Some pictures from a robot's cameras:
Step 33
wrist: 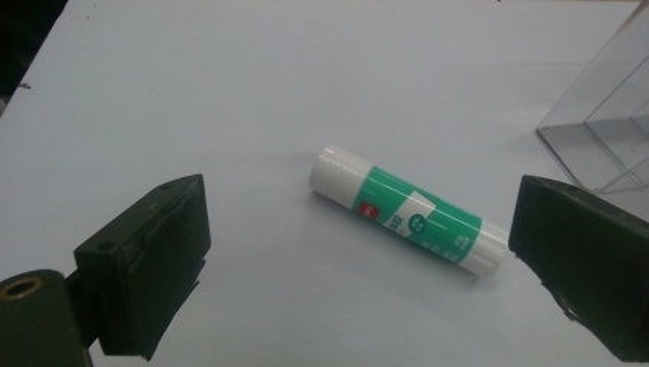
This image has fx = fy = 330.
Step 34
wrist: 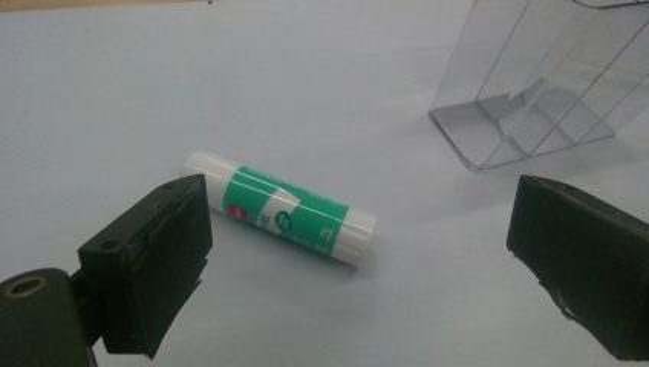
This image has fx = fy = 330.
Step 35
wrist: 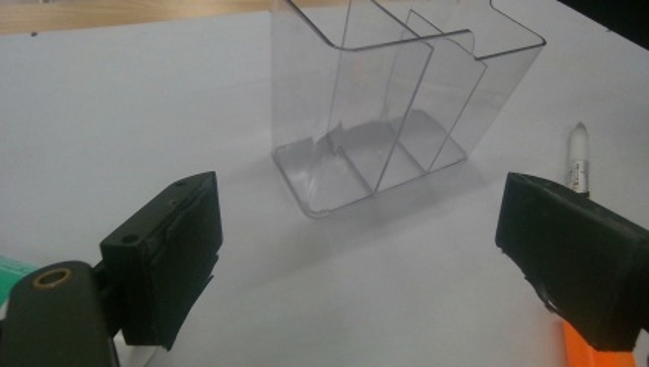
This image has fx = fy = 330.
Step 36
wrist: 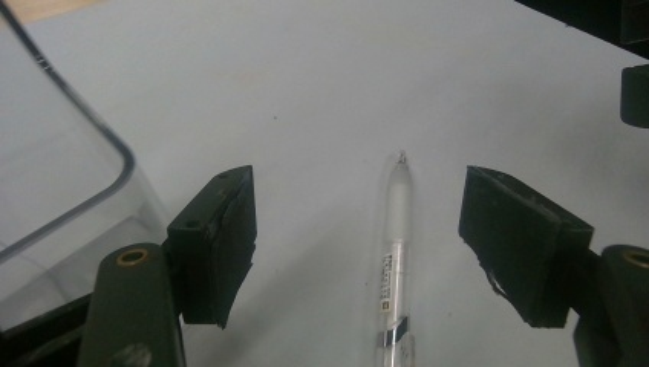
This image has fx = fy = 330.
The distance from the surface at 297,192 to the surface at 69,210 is 10 cm.
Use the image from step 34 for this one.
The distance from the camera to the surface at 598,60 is 15 cm.
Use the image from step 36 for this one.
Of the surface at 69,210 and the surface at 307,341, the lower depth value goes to the surface at 307,341.
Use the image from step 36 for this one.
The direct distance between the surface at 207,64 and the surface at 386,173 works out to 14 cm.
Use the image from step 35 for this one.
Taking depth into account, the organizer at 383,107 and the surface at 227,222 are 10 cm apart.
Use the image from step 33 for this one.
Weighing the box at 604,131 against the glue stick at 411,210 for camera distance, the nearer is the glue stick.
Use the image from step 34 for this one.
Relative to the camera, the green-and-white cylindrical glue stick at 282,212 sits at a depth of 15 cm.
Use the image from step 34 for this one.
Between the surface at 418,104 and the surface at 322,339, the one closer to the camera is the surface at 322,339.
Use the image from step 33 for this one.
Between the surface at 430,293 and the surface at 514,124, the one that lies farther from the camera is the surface at 514,124.
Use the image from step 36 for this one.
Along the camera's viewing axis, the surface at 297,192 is 17 cm out.
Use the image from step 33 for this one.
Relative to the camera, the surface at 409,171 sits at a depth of 20 cm.
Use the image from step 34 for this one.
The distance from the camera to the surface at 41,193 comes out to 17 cm.
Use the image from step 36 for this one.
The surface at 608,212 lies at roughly 18 cm from the camera.
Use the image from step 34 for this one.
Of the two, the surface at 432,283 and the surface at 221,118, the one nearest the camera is the surface at 432,283.
